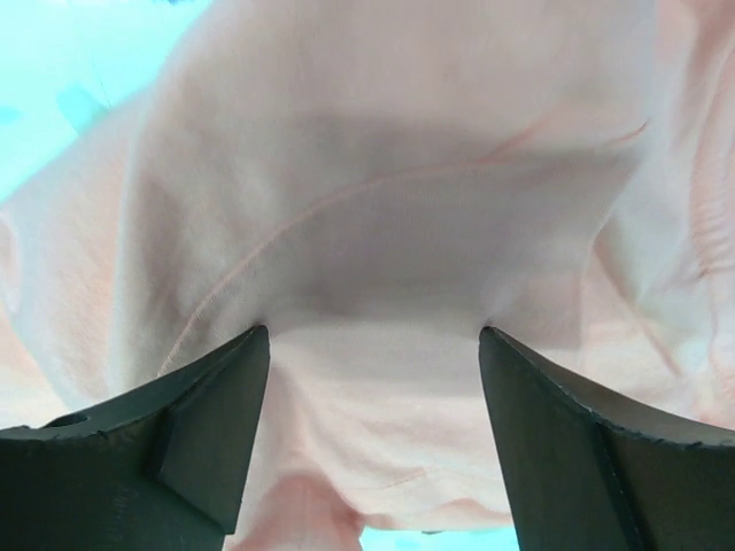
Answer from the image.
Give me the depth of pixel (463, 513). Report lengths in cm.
20.8 centimeters
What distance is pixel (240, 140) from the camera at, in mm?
120 millimeters
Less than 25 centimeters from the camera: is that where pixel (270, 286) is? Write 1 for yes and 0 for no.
1
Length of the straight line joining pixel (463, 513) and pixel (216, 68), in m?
0.204 meters
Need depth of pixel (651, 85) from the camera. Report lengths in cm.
10.8 centimeters
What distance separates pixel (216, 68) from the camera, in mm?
109 millimeters
